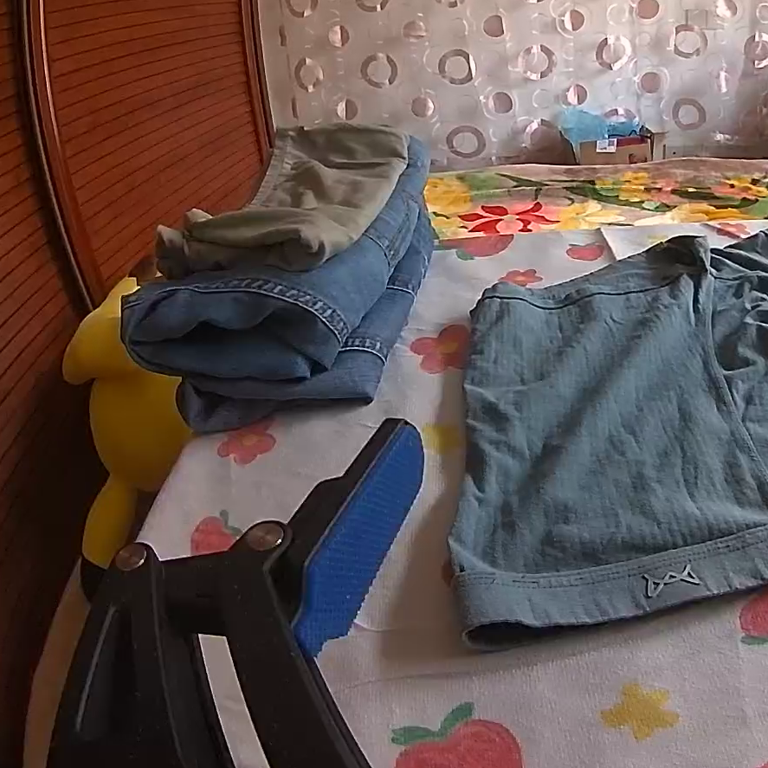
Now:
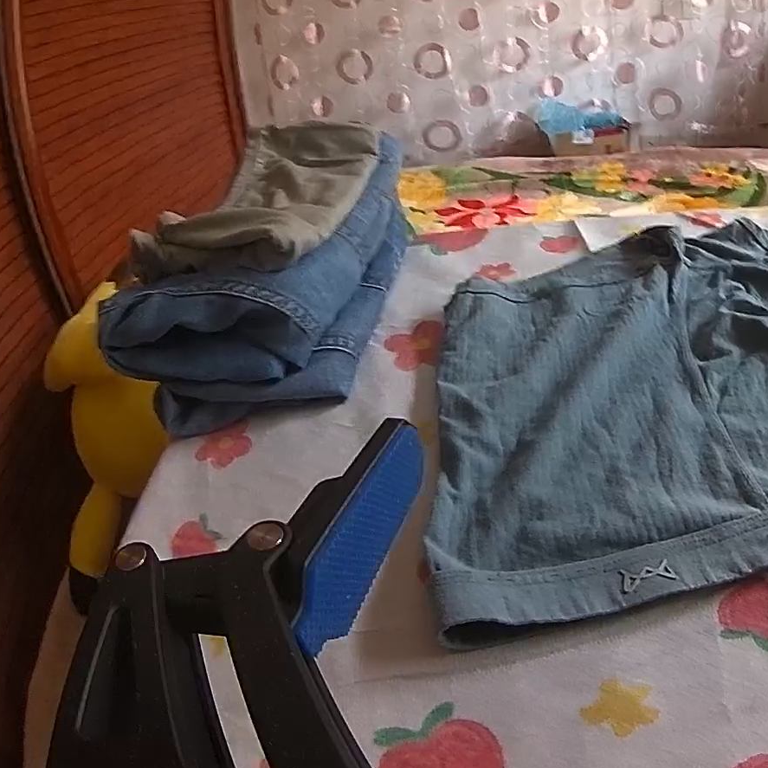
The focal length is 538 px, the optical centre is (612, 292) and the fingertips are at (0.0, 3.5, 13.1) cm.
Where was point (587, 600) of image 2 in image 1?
[611, 604]
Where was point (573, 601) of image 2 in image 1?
[597, 604]
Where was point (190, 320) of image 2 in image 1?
[217, 317]
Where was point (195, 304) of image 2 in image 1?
[222, 301]
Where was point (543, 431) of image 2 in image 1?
[569, 436]
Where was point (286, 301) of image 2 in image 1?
[314, 301]
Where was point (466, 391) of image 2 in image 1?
[493, 395]
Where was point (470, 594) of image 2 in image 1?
[495, 596]
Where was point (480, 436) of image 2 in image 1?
[507, 440]
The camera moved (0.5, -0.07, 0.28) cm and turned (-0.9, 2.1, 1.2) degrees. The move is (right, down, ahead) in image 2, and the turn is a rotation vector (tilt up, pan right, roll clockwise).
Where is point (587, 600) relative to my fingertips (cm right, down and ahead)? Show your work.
Same point in image 1: (611, 604)
Lens distortion: too large to triangulate
Depth by eye: about 18.4 cm
Right of the camera: about -1.0 cm
Down from the camera: about 11.9 cm
Offset = (right, down, depth) - fingertips = (-1.0, 11.9, 18.4) - (0.0, 3.5, 13.1) = (-1.0, 8.4, 5.3) cm
Would the fingertips close on that exact spot? no
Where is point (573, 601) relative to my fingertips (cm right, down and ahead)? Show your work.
Same point in image 1: (597, 604)
Lens distortion: too large to triangulate
Depth by eye: about 18.3 cm
Right of the camera: about -1.5 cm
Down from the camera: about 11.9 cm
Offset = (right, down, depth) - fingertips = (-1.5, 11.9, 18.3) - (0.0, 3.5, 13.1) = (-1.5, 8.4, 5.2) cm
Would the fingertips close on that exact spot? no
